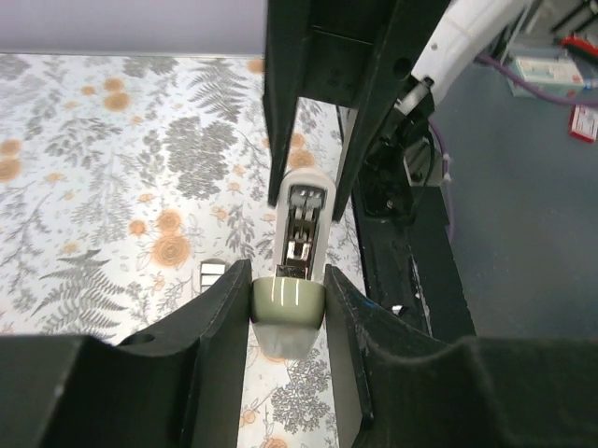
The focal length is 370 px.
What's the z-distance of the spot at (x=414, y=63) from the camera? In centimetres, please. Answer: The depth is 16.1 cm.
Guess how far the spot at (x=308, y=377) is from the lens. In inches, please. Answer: Looks like 15.3 in.
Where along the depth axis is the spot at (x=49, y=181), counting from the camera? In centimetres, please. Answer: About 48.5 cm.
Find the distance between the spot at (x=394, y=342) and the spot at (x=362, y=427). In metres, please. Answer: 0.018 m or so.
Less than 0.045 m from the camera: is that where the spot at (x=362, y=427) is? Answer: Nope
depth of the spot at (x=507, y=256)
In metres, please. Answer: Close to 0.478 m.
